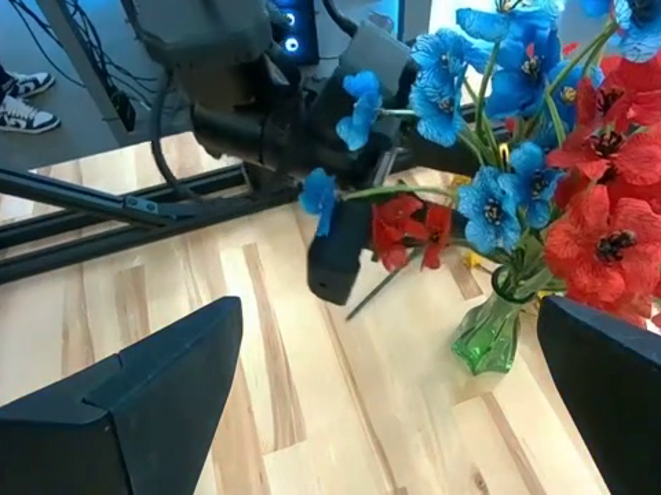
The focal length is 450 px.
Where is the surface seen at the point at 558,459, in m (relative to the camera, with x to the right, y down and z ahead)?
(0.199, 0.186, 0.377)

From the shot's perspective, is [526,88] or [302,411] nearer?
[526,88]

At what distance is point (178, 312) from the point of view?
49.5cm

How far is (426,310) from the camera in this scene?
18.57 inches

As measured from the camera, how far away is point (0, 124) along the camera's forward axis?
6.919ft

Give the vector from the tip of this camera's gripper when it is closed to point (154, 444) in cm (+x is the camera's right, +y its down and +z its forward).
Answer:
(-4.4, 1.3, -3.8)

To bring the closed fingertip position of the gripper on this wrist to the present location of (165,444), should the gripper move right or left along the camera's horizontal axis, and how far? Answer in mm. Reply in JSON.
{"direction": "left", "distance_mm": 44}

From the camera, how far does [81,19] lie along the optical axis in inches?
53.82

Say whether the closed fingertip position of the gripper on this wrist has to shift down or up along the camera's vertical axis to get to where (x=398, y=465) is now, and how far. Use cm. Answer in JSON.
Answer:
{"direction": "down", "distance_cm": 17.3}

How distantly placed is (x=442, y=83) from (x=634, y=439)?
0.172 meters

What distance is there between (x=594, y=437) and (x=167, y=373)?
3.16 inches

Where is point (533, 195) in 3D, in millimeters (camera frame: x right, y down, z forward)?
(100, -25, 212)

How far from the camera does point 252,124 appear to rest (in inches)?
10.71

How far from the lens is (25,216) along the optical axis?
0.574m

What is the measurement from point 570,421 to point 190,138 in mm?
590

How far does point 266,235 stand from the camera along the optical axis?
548 millimetres

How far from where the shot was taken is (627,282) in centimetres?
17.4

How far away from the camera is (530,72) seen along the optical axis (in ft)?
0.644

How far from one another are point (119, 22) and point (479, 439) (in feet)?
9.401

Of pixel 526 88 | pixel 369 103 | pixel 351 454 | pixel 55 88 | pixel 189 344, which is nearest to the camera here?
pixel 189 344

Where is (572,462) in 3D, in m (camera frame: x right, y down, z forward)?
(0.211, 0.188, 0.375)

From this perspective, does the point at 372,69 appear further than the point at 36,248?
No

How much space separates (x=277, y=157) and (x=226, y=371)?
198 millimetres

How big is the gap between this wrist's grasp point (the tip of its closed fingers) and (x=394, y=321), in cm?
36.8

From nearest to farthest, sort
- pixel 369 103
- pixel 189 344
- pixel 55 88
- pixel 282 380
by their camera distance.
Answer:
pixel 189 344 < pixel 369 103 < pixel 282 380 < pixel 55 88

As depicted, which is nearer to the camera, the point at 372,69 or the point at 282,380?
the point at 372,69

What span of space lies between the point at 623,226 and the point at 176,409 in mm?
179
